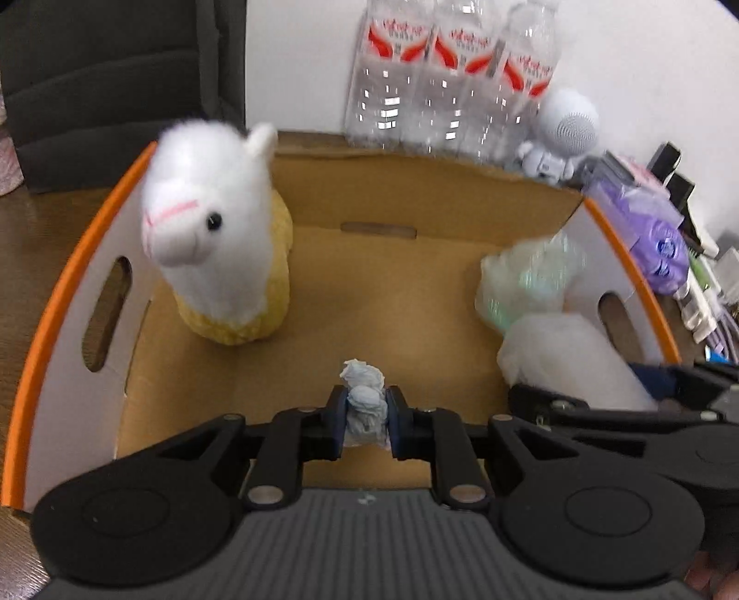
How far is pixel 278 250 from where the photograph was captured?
164mm

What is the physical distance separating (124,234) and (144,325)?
56 millimetres

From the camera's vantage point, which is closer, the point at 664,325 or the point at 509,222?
the point at 664,325

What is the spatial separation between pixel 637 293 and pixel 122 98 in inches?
16.04

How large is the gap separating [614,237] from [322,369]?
22.0cm

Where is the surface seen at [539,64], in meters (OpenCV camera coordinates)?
(0.157, -0.224, 0.227)

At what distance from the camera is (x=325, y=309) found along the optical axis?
20.3 centimetres

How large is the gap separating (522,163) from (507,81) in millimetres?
116

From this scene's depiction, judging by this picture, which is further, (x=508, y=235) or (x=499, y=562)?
(x=508, y=235)

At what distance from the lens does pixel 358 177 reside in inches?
8.42

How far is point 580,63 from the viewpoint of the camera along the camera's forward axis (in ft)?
0.841

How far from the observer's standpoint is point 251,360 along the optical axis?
0.176 meters

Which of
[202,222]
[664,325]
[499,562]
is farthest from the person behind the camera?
[664,325]

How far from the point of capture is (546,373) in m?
0.156

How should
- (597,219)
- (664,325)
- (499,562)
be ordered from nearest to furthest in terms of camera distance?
1. (499,562)
2. (664,325)
3. (597,219)

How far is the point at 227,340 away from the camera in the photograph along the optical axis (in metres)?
0.159

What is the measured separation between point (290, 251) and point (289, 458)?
17.2 centimetres

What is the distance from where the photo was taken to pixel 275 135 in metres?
0.113

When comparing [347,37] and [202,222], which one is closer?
[202,222]

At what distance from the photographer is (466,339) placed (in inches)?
8.17

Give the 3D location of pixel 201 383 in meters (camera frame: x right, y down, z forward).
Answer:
(-0.087, 0.039, 0.163)

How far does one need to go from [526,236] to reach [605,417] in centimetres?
20.2

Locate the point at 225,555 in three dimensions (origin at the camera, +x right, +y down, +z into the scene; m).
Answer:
(-0.022, 0.039, 0.041)
